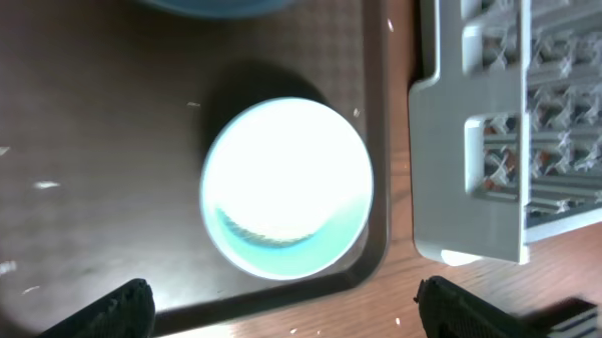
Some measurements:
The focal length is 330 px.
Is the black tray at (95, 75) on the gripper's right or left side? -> left
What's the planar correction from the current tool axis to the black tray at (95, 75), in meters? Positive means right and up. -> [-0.121, 0.042]
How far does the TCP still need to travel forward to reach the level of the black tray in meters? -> 0.145
